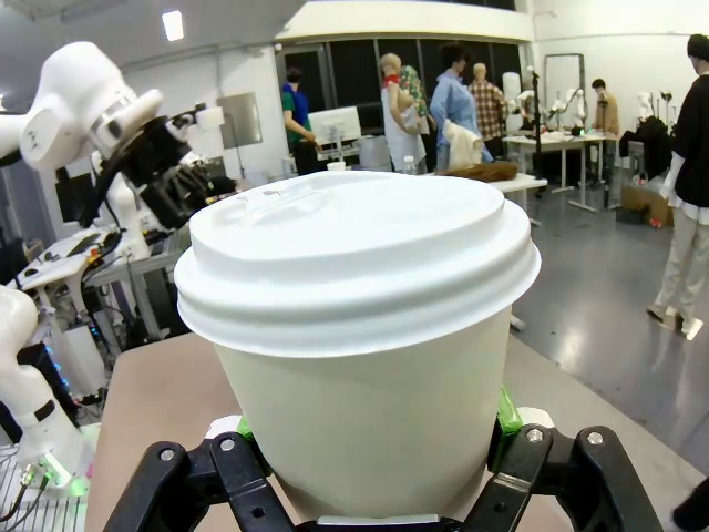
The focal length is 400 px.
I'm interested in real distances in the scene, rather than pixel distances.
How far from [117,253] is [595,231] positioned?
4.12 m

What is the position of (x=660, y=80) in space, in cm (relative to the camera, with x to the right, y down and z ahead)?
(418.0, -265.7, 387.4)

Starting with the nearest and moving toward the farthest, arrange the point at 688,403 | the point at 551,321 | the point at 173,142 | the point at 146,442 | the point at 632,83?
the point at 173,142, the point at 146,442, the point at 688,403, the point at 551,321, the point at 632,83

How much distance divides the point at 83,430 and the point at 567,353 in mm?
2246

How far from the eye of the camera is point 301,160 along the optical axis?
449.3 cm

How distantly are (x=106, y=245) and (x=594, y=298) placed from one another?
3227 mm

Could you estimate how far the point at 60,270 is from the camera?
1832mm

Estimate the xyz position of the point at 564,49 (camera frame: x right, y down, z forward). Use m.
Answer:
(3.546, -3.812, 5.412)

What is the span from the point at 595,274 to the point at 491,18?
581.5 cm

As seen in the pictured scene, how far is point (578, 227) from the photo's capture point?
146.29 inches

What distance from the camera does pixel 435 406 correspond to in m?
0.08

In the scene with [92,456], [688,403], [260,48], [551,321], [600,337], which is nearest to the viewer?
[92,456]

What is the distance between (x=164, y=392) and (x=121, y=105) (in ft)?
1.74

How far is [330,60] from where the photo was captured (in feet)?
19.32

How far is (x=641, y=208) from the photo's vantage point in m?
3.69

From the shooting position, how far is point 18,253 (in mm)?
2085

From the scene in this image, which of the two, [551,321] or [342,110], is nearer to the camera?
[551,321]

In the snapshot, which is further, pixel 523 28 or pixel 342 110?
pixel 523 28

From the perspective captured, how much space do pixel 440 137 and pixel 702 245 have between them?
6.457 feet

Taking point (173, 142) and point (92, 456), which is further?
point (92, 456)

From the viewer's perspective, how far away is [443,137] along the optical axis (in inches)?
108.85

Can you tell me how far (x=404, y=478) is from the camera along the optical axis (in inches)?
3.41

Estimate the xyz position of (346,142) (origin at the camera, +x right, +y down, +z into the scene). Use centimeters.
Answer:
(-11.7, -189.3, 556.1)
